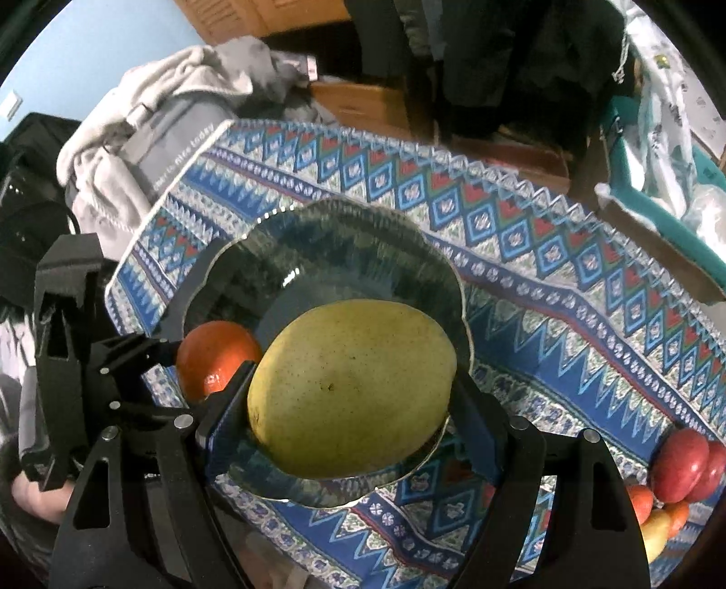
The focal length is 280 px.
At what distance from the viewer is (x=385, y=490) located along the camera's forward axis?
0.569ft

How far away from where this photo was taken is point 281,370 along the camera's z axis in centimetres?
8.7

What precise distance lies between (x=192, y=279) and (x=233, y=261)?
0.086 metres

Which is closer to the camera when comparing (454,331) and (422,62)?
(454,331)

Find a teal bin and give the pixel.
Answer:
(658, 181)

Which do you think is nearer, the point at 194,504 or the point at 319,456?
the point at 194,504

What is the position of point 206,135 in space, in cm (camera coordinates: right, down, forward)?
(-27.0, -29.4, 41.1)

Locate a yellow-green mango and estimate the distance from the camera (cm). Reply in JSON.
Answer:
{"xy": [351, 389], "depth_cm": 8.2}

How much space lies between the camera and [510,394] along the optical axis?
160 millimetres

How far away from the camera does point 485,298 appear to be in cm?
20.5

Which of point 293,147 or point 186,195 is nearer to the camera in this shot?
point 293,147

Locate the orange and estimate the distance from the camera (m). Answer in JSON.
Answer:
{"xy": [213, 353], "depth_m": 0.161}

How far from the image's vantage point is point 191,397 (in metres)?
0.153

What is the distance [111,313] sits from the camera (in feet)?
1.072

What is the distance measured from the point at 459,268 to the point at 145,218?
0.481m

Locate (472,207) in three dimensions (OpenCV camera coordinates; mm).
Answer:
(110, -77, 228)

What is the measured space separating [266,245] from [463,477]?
0.272 meters

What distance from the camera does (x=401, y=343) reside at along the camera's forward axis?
3.56 inches

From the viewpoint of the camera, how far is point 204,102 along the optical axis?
37.1 cm

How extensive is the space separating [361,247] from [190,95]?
17.02 inches
